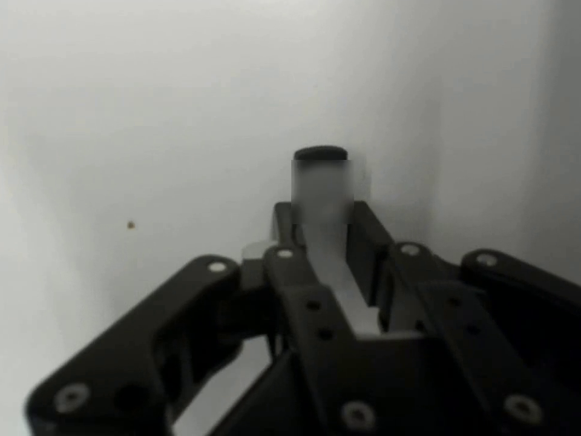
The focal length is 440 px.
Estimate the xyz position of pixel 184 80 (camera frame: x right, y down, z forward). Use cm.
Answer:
(-3.8, -4.9, 15.7)

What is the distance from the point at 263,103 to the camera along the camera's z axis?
16.2 centimetres

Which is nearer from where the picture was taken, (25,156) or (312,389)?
(312,389)

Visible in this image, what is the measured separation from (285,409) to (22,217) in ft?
0.464

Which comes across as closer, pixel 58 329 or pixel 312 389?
pixel 312 389

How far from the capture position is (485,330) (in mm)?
91

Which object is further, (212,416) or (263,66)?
(212,416)

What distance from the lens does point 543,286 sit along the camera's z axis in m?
0.115

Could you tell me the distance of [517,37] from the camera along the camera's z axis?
162 millimetres

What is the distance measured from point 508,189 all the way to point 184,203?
126 millimetres

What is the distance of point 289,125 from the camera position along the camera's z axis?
0.165 metres

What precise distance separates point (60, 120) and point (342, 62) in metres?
0.104

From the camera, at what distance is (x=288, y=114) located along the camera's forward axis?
0.164 metres

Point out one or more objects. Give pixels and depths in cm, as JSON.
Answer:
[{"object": "grey block", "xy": [323, 192], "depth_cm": 16.2}]

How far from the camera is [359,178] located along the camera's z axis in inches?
6.82

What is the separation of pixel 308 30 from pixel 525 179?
3.97 inches

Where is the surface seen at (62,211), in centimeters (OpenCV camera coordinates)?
(-8.9, -0.3, 16.8)

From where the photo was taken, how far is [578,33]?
16.4cm
